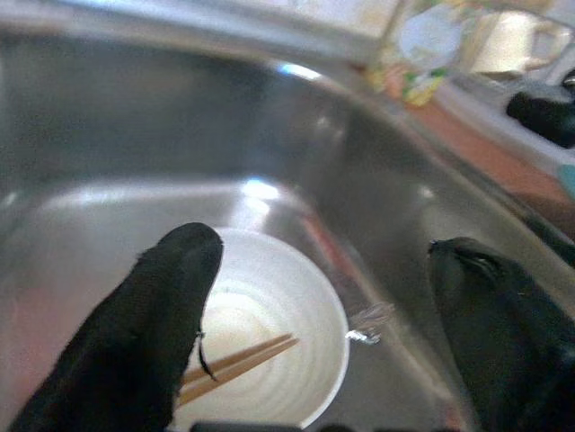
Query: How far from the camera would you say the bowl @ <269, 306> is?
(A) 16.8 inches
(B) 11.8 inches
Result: (B) 11.8 inches
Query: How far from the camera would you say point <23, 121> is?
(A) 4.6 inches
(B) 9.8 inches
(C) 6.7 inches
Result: (B) 9.8 inches
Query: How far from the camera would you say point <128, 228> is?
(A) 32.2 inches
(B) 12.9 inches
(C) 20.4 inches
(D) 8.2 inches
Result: (B) 12.9 inches
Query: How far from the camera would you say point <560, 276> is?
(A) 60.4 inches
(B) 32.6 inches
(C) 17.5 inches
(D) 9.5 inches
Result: (D) 9.5 inches
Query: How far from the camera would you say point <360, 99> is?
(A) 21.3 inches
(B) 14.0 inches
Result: (B) 14.0 inches
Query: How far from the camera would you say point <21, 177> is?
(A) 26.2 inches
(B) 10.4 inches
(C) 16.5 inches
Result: (B) 10.4 inches
